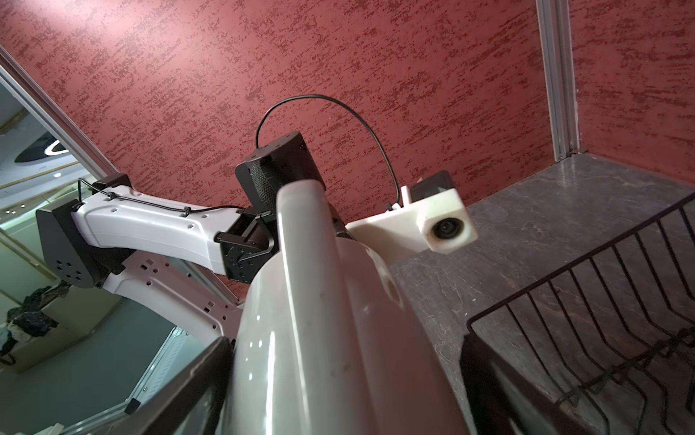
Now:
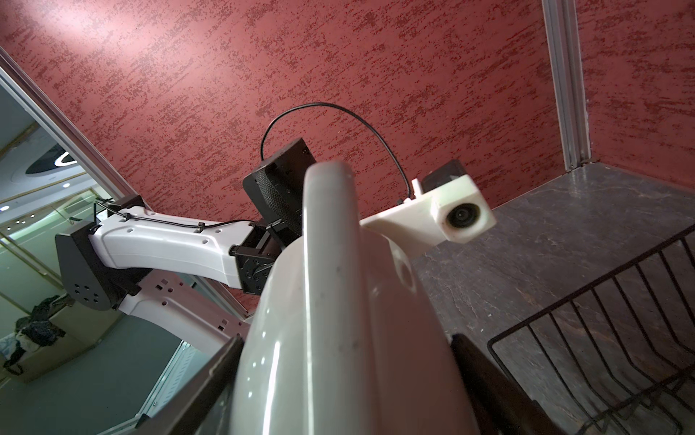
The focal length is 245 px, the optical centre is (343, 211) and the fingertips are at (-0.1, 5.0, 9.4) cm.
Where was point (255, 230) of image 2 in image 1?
[243, 218]
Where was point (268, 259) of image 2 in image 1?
[253, 248]
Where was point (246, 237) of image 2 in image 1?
[233, 224]
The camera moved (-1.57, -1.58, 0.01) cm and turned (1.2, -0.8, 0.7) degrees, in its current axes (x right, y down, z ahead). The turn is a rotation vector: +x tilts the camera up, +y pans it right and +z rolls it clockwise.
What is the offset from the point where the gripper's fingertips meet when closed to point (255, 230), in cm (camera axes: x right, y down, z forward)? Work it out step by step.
Same point in image 1: (243, 218)
Lens distortion: small, but non-square pixels can throw off triangulation
Depth ≈ 28.5 cm
Right of the camera = (x − centre x) × depth ÷ focal length = (255 − 343) × 28.5 ÷ 245 = -10.2 cm
Down from the camera = (y − centre y) × depth ÷ focal length = (230 − 211) × 28.5 ÷ 245 = 2.2 cm
Offset = (right, down, depth) − fingertips = (-10.2, 2.2, 28.5) − (-0.1, 5.0, 9.4) = (-10.1, -2.8, 19.1) cm
Between the fingers? no
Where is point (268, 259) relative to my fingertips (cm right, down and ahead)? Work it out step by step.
Same point in image 1: (253, 248)
Lens distortion: small, but non-square pixels can throw off triangulation
Depth ≈ 24.9 cm
Right of the camera ≈ -7.6 cm
Down from the camera ≈ 4.6 cm
Offset = (right, down, depth) − fingertips = (-7.6, 4.6, 24.9) − (-0.1, 5.0, 9.4) = (-7.5, -0.4, 15.5) cm
Between the fingers? no
